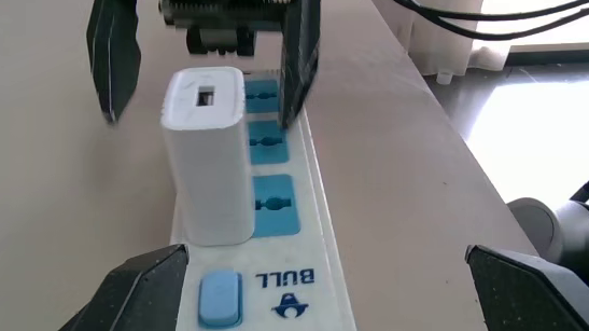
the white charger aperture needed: 2 cm
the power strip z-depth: 13 cm
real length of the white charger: 6 cm
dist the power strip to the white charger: 5 cm
